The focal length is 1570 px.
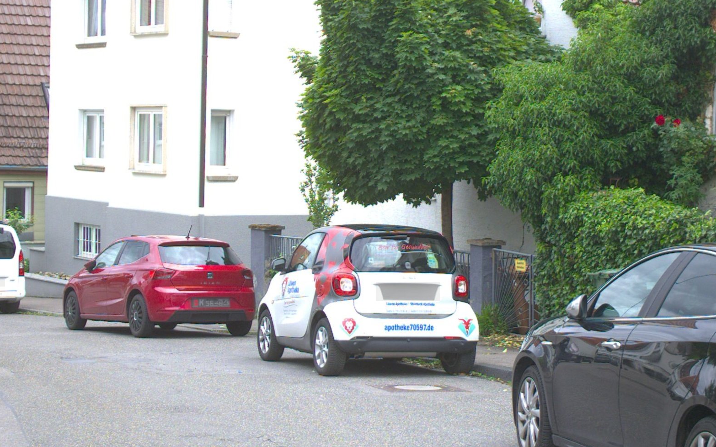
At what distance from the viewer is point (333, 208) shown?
26.2 m

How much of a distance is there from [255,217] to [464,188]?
9591 millimetres

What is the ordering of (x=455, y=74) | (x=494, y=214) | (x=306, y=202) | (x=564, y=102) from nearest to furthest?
(x=564, y=102)
(x=455, y=74)
(x=494, y=214)
(x=306, y=202)

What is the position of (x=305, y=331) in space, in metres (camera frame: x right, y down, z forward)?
(-0.56, 1.14, 16.66)

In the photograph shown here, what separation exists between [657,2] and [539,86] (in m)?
1.74

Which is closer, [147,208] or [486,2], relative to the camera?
[486,2]

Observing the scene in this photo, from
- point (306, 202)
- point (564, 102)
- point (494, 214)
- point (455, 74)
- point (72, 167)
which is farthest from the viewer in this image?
point (72, 167)

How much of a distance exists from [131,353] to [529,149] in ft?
17.3

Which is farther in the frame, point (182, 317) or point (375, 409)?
point (182, 317)

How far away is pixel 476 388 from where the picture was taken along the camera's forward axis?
596 inches

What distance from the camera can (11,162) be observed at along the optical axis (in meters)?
41.2

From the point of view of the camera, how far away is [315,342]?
16.6 m

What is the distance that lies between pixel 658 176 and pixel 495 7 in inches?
156

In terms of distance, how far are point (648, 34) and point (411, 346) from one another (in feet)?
17.5

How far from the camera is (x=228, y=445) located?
33.9 feet

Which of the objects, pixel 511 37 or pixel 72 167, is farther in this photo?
pixel 72 167

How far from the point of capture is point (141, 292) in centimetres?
2203

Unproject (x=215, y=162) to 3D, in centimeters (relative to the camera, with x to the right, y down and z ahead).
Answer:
(-282, -121, 3105)

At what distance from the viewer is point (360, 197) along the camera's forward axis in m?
23.3

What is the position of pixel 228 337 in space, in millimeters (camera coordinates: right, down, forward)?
(-1774, 1562, 21509)

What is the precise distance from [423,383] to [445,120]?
637 centimetres

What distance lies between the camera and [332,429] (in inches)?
450

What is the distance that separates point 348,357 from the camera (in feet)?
51.1
